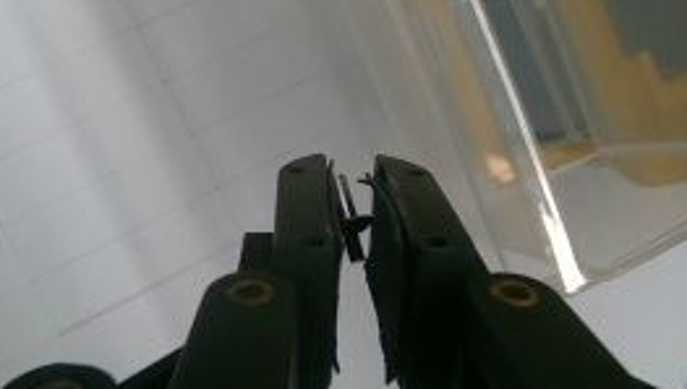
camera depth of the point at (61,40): 10.5 inches.
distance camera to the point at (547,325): 2.7 inches.
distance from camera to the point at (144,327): 11.1 inches.
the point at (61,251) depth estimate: 10.7 inches.
